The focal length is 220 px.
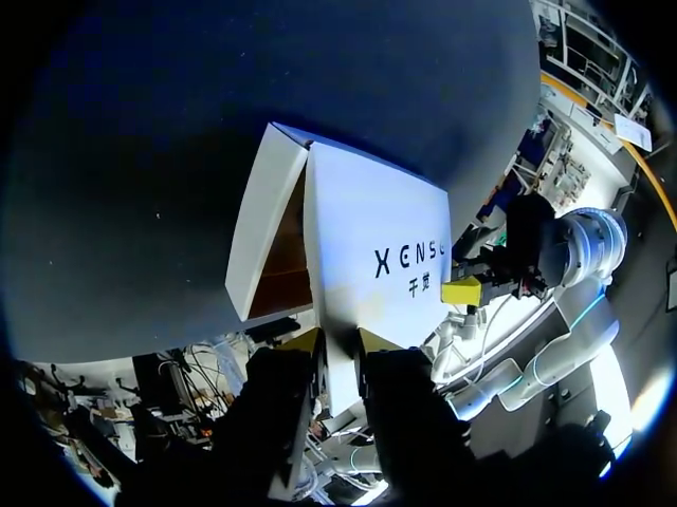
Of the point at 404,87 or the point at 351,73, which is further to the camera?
the point at 404,87

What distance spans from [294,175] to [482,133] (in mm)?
343

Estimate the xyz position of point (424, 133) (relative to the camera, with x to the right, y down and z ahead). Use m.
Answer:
(0.086, -0.117, 0.195)

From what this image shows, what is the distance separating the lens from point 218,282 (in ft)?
0.558

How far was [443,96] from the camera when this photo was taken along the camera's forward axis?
0.554 feet

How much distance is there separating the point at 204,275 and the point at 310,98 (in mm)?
151

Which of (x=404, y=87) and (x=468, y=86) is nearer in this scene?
(x=404, y=87)

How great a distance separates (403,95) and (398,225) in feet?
0.365

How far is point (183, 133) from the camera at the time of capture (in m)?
0.082

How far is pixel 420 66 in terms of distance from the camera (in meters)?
0.130

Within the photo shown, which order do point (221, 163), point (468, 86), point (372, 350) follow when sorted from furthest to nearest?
point (468, 86) → point (221, 163) → point (372, 350)

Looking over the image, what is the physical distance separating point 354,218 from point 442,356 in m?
1.511

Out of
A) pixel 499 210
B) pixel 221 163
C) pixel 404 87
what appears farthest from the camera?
pixel 499 210

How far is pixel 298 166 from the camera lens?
92mm

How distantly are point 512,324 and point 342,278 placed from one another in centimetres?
533.1

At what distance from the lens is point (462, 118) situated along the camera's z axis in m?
0.213

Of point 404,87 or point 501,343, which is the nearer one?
point 404,87

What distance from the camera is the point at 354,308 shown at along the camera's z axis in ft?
0.363

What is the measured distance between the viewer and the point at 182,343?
19.0cm

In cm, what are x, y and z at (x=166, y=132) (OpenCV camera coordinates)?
(-8.7, -5.8, 7.5)

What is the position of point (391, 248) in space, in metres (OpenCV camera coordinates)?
(0.031, 0.000, 0.134)

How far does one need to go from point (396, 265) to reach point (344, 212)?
57 millimetres

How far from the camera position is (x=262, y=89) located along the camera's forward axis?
0.092 metres
